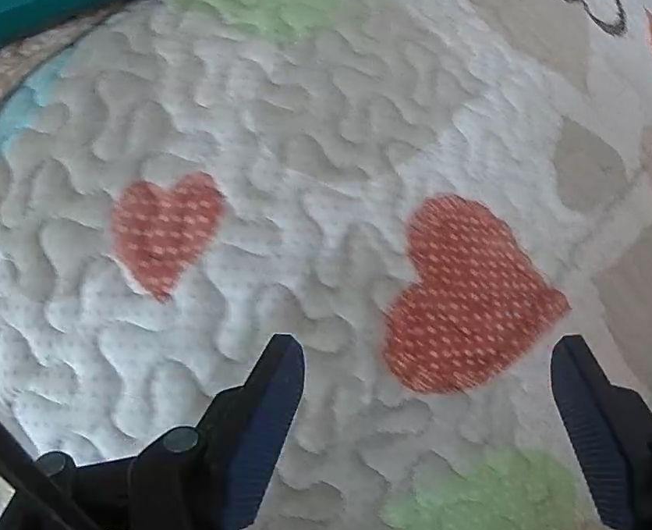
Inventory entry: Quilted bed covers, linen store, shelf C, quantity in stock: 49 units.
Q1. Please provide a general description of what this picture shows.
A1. The picture shows a pale quilted fabric decorated with printed shapes, viewed from above with the dark jaws of a gripper at the lower edge.

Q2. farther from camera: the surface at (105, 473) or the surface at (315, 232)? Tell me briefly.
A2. Looks like the surface at (315, 232).

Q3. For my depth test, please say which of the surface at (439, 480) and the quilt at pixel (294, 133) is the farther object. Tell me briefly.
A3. The more distant is the quilt at pixel (294, 133).

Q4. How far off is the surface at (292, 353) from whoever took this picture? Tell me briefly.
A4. Around 11.7 centimetres.

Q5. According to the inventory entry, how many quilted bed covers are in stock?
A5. The inventory entry lists 49 units in stock.

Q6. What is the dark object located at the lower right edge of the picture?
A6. It is one of the jaws of the gripper.

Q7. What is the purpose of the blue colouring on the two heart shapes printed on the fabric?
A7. The two heart shapes are not blue; they are red with small pale marks.

